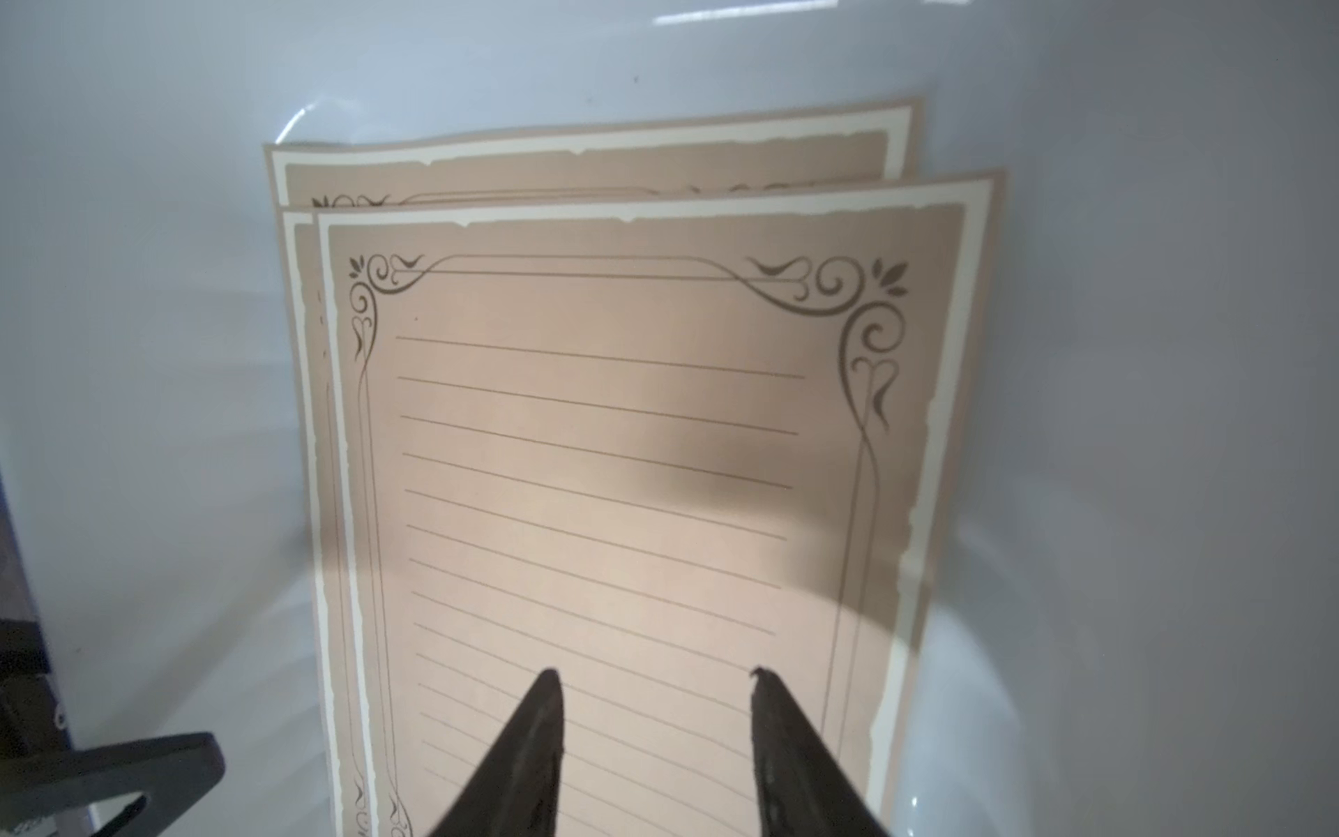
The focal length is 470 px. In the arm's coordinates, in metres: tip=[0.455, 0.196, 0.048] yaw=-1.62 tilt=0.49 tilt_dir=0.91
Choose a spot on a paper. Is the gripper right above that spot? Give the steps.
Paper: at (634, 408)
Where the gripper would land: (706, 607)
Error right in the picture ≈ -0.019 m
Error up in the picture ≈ 0.048 m
Picture right, in the arm's axes = (cos(yaw), sin(yaw)) = (cos(-1.62), sin(-1.62)) = (-0.049, -0.999)
Picture up, in the arm's axes = (-sin(yaw), cos(yaw)) = (0.999, -0.049)
Move = error right × picture right + error up × picture up = -0.019 × (-0.049, -0.999) + 0.048 × (0.999, -0.049) = (0.049, 0.017) m
New position = tip + move = (0.455, 0.196) + (0.049, 0.017) = (0.504, 0.213) m
Length of the move = √(0.049² + 0.017²) = 0.052 m
Lined up (within 0.02 m)? 0.052 ≥ 0.02, so no
